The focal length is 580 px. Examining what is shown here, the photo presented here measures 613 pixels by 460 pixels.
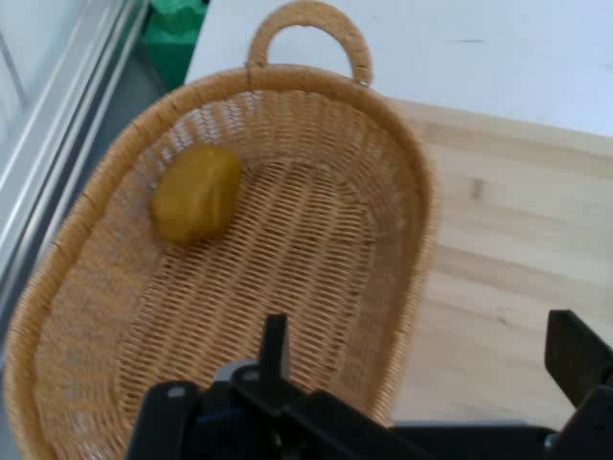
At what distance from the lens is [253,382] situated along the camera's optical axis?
0.13 metres

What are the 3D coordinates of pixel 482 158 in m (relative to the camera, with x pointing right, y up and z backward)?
(0.151, 0.061, -0.501)

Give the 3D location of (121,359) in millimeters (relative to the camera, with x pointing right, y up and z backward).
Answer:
(-140, -99, -441)

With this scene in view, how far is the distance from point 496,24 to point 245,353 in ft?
1.35

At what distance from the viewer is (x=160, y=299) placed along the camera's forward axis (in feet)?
1.52

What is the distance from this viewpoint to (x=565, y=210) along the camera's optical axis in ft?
1.53

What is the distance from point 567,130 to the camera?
50.8cm

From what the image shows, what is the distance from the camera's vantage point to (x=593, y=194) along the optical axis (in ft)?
1.54

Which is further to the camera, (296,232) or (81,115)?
(81,115)

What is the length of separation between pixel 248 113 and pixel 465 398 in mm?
290

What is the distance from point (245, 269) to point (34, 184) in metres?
0.27

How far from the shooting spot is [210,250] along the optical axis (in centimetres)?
48.1

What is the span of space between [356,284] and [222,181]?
0.13m

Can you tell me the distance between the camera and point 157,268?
47.9cm

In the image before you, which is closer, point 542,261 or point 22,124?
point 542,261

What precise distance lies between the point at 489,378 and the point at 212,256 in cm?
23.3

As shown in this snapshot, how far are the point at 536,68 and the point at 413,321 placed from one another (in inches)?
12.73

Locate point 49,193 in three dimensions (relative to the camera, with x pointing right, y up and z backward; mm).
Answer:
(-264, 37, -599)

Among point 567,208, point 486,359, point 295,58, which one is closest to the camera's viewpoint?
point 486,359

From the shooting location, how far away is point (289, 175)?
50.7 centimetres

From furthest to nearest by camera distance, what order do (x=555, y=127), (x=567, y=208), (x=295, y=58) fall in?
(x=295, y=58) > (x=555, y=127) > (x=567, y=208)

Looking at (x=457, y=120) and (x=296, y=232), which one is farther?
(x=457, y=120)

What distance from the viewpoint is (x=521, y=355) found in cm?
41.7
